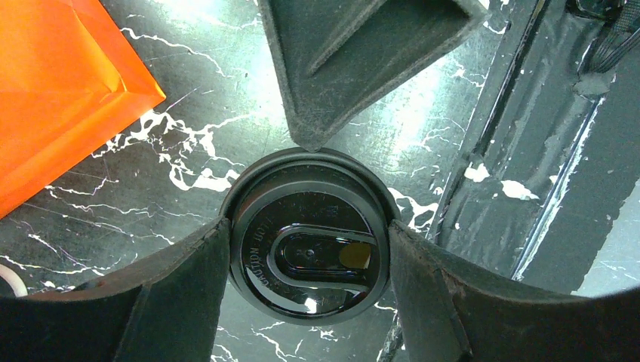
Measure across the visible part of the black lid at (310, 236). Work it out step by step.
Actual size ≈ 6.7 cm
Edge pixels: (232, 224), (388, 248)
Size in the image = sqrt((388 - 232)^2 + (248 - 224)^2) = 158 px
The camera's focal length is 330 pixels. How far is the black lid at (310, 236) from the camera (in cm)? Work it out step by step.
Distance from the camera = focal length * actual size / size in the image = 330 * 6.7 / 158 = 14.0 cm
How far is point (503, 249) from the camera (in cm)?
27.0
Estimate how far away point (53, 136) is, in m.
0.185
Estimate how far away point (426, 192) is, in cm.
26.0
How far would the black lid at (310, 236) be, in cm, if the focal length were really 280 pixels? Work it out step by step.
Distance from the camera = focal length * actual size / size in the image = 280 * 6.7 / 158 = 11.9 cm
